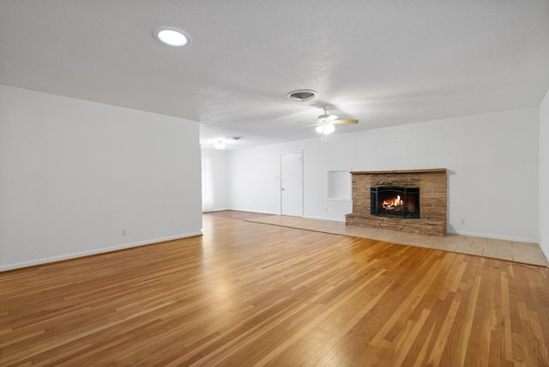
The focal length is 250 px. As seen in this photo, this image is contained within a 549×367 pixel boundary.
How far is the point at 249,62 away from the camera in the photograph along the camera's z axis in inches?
109

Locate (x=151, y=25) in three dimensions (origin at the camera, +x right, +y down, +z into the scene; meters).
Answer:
(-1.03, -1.33, 2.11)

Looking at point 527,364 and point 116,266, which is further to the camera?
point 116,266

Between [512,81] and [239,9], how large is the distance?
3.78 meters

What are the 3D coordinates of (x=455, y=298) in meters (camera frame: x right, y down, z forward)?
(1.85, 1.18, 2.58)

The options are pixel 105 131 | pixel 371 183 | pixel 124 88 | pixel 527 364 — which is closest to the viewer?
pixel 527 364

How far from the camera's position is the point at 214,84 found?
3436mm

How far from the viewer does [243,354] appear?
176cm

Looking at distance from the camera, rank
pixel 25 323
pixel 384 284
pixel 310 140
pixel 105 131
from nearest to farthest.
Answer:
pixel 25 323 < pixel 384 284 < pixel 105 131 < pixel 310 140

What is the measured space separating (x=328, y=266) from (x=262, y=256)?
111 cm

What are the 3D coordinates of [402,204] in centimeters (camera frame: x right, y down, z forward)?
(317, 51, 621)

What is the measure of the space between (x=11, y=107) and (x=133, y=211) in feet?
7.39

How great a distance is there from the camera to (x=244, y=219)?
8.06 meters

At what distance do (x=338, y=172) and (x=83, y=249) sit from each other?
6239 mm

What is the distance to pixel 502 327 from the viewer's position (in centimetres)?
208

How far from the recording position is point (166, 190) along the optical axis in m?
5.20

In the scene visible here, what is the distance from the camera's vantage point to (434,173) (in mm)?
5680

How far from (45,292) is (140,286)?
101 centimetres

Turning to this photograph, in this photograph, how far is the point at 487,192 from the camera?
5.11 m

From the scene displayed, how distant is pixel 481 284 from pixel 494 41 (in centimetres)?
260

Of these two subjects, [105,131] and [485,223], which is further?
[485,223]

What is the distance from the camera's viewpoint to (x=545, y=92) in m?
3.83

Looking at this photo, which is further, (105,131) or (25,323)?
(105,131)
